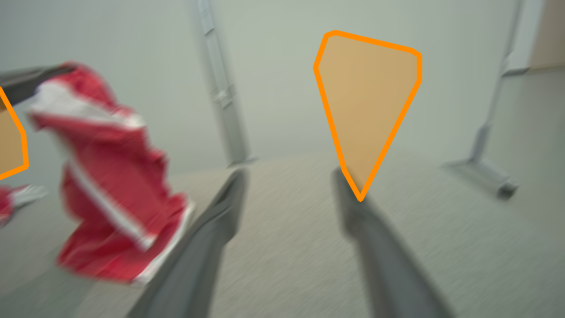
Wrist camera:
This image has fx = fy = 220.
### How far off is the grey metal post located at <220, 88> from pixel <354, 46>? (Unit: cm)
Approximately 45.2 centimeters.

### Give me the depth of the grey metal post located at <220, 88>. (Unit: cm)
Approximately 70.8 centimeters.

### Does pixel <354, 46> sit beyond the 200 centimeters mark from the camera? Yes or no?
No.

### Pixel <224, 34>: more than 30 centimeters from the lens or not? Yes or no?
Yes.

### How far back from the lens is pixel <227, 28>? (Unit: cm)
Approximately 64.2 centimeters.

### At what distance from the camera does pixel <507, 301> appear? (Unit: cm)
Approximately 18.2 centimeters.

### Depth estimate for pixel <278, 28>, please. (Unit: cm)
Approximately 65.6 centimeters.

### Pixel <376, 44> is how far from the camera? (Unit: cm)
Approximately 69.8 centimeters.

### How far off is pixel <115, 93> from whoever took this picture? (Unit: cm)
Approximately 67.0 centimeters.

